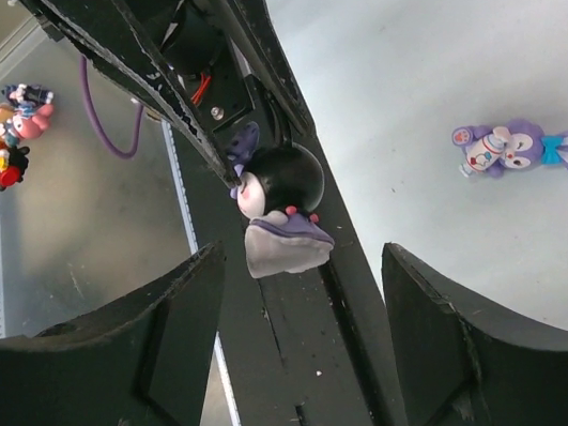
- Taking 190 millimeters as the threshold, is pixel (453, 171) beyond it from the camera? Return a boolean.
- True
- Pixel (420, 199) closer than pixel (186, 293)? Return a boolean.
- False
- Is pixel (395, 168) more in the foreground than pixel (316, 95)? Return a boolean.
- True
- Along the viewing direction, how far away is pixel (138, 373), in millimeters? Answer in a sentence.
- I'd say 72 millimeters.
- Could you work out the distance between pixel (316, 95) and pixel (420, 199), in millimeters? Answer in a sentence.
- I get 148 millimeters.
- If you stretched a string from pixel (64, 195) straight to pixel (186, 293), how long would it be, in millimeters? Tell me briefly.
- Around 556 millimeters.
